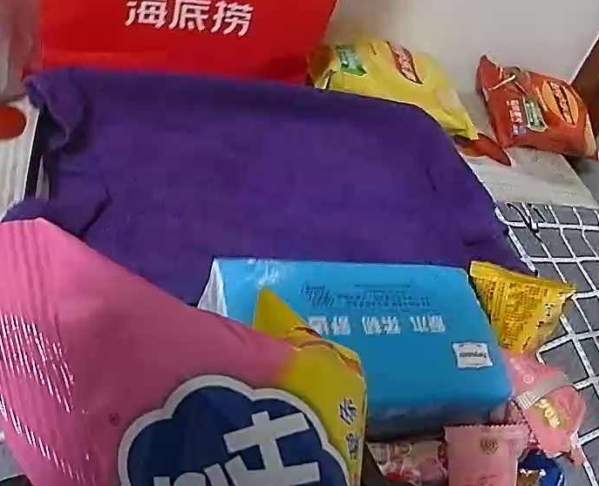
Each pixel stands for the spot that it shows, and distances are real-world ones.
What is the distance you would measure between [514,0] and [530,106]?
0.425 feet

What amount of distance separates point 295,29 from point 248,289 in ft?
0.818

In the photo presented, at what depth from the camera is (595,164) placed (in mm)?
706

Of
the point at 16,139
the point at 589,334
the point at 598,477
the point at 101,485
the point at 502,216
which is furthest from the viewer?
the point at 502,216

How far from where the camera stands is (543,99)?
1.994 feet

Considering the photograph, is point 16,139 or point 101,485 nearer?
point 101,485

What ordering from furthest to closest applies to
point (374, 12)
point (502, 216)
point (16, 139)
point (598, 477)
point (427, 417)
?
1. point (374, 12)
2. point (502, 216)
3. point (16, 139)
4. point (598, 477)
5. point (427, 417)

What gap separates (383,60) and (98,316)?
1.600 feet

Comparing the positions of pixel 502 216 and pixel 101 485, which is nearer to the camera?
pixel 101 485

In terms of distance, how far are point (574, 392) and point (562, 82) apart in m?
0.509

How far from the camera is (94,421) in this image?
70 mm

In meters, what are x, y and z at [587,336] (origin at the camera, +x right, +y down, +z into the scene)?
(0.245, 0.071, 0.401)

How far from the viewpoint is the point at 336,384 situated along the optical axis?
0.084 m

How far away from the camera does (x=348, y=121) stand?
18.32 inches

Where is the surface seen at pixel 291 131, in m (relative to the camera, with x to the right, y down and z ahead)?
(-0.005, -0.093, 0.444)

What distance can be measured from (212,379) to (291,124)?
1.285 feet

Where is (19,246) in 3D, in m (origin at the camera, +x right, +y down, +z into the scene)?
(-0.047, 0.000, 0.081)

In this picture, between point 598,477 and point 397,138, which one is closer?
point 598,477

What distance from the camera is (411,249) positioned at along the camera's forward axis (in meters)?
0.388

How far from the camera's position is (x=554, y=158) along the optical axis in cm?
62.0

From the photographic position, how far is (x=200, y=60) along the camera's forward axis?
1.337 ft

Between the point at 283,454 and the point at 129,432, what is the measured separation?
2.2 centimetres

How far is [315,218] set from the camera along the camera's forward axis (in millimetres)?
381
